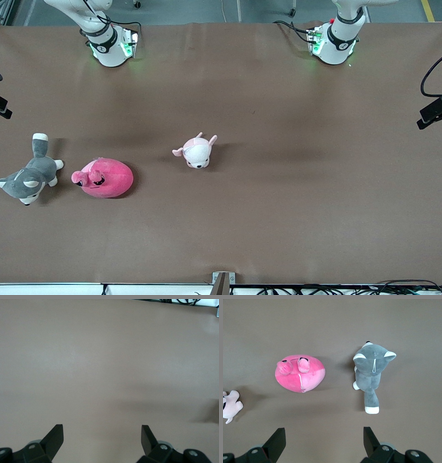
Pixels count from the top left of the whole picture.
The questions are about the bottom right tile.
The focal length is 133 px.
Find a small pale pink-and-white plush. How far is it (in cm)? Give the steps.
Pixel: (229, 405)
Opposite edges: (233, 390), (233, 417)
Apparent span = 417 − 390 = 27 px
True span ≈ 12.3 cm
Depth = focal length × true span ÷ apparent span = 133 × 12.3 ÷ 27 = 60.6 cm
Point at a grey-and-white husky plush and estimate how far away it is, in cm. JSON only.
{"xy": [372, 369], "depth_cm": 44.8}
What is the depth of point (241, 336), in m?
0.589
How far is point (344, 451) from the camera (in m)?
0.626
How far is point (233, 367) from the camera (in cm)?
60.2
